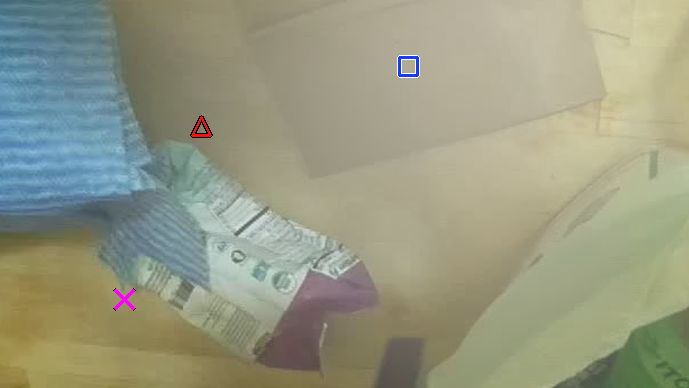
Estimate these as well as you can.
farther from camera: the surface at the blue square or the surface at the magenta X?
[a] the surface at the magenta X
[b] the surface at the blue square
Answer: a
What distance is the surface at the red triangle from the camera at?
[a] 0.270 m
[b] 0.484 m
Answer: b
